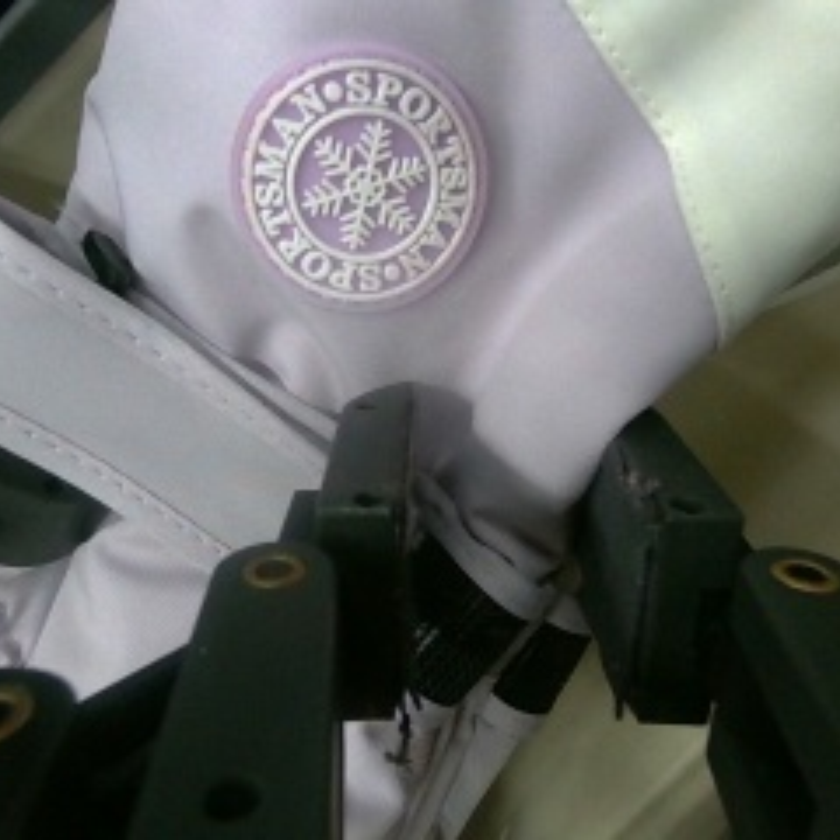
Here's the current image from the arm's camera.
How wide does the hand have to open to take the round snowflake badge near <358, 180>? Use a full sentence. The estimated width of the round snowflake badge near <358, 180> is 2.8 cm.
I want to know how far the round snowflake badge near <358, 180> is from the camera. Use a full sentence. From where the picture was taken, the round snowflake badge near <358, 180> is about 8.6 cm away.
